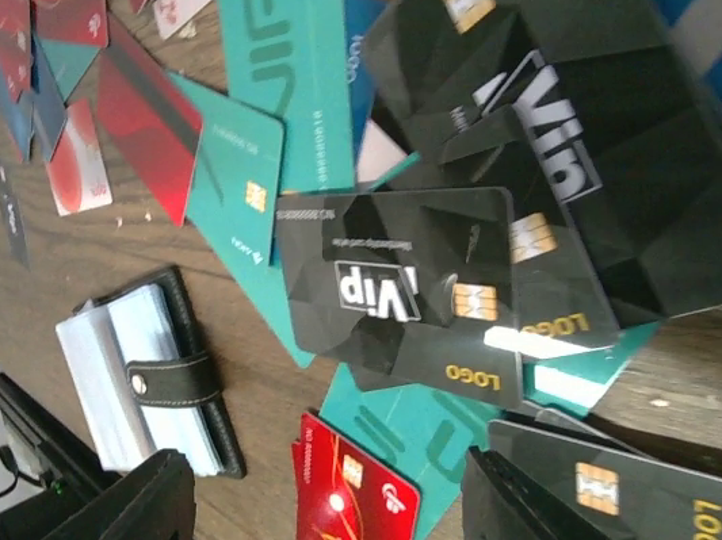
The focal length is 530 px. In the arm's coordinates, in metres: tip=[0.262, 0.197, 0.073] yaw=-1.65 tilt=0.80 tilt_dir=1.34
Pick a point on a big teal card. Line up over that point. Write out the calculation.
Big teal card: pixel (282, 12)
Going straight down, the gripper lands at: (487, 378)
Gap right in the image ≈ -0.073 m
Gap up in the image ≈ 0.090 m
Image right, in the arm's axes = (cos(yaw), sin(yaw)) = (cos(-1.65), sin(-1.65)) = (-0.079, -0.997)
Image up, in the arm's axes = (-sin(yaw), cos(yaw)) = (0.997, -0.079)
Move = gap right · image right + gap up · image up = -0.073 · (-0.079, -0.997) + 0.090 · (0.997, -0.079) = (0.095, 0.066) m
Target = tip + move = (0.262, 0.197) + (0.095, 0.066) = (0.357, 0.263) m
Length of the move = √(0.095² + 0.066²) = 0.116 m
Lined up before moving (within 0.02 m)? 0.116 ≥ 0.02, so no
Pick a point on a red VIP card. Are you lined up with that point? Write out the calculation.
Red VIP card: pixel (152, 122)
Going straight down, the gripper lands at: (487, 378)
Gap right in the image ≈ -0.160 m
Gap up in the image ≈ 0.059 m
Image right, in the arm's axes = (cos(yaw), sin(yaw)) = (cos(-1.65), sin(-1.65)) = (-0.079, -0.997)
Image up, in the arm's axes = (-sin(yaw), cos(yaw)) = (0.997, -0.079)
Move = gap right · image right + gap up · image up = -0.160 · (-0.079, -0.997) + 0.059 · (0.997, -0.079) = (0.071, 0.155) m
Target = tip + move = (0.262, 0.197) + (0.071, 0.155) = (0.333, 0.352) m
Length of the move = √(0.071² + 0.155²) = 0.170 m
Lined up (within 0.02 m)? 0.170 ≥ 0.02, so no
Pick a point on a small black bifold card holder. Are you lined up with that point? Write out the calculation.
Small black bifold card holder: pixel (188, 382)
Going straight down, the gripper lands at: (487, 378)
Gap right in the image ≈ -0.127 m
Gap up in the image ≈ -0.046 m
Image right, in the arm's axes = (cos(yaw), sin(yaw)) = (cos(-1.65), sin(-1.65)) = (-0.079, -0.997)
Image up, in the arm's axes = (-sin(yaw), cos(yaw)) = (0.997, -0.079)
Move = gap right · image right + gap up · image up = -0.127 · (-0.079, -0.997) + (-0.046) · (0.997, -0.079) = (-0.036, 0.130) m
Target = tip + move = (0.262, 0.197) + (-0.036, 0.130) = (0.226, 0.327) m
Length of the move = √((-0.036)² + 0.130²) = 0.135 m
Lined up (within 0.02 m)? 0.135 ≥ 0.02, so no
